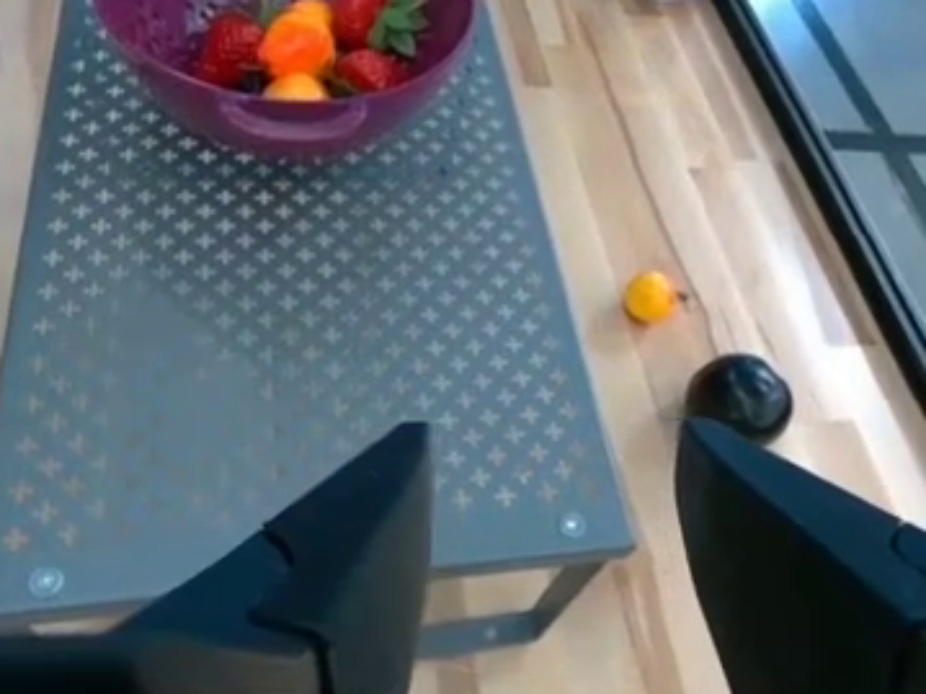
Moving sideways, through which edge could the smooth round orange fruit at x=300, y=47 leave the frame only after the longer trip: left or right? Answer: right
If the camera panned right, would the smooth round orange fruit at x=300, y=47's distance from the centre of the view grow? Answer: yes
